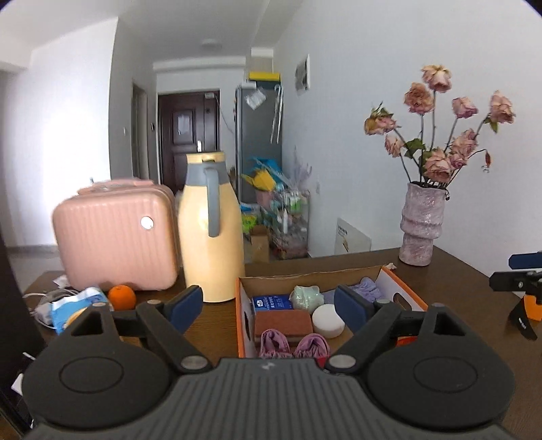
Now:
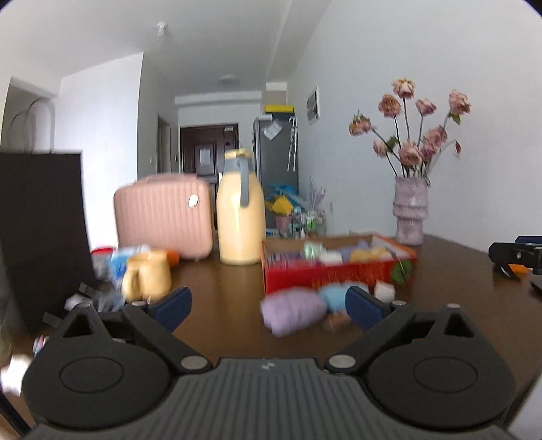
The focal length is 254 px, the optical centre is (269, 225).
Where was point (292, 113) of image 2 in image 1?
[278, 82]
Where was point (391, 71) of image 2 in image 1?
[403, 48]
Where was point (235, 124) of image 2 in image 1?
[217, 91]
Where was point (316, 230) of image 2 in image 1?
[300, 211]
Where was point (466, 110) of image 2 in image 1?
[509, 120]
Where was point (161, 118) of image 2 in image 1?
[137, 85]
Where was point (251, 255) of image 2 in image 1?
[223, 293]
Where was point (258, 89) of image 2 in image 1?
[243, 54]
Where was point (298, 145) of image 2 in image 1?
[283, 115]
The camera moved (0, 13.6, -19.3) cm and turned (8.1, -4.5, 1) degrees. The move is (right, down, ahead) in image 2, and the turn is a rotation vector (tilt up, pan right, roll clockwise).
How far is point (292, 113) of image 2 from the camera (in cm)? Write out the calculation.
Match in image 1: (278, 82)
Lens distortion: too large to triangulate
Depth ≈ 325.7 cm
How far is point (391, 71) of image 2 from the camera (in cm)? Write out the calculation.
Match in image 1: (403, 48)
Lens distortion: too large to triangulate
Depth ≈ 104.9 cm
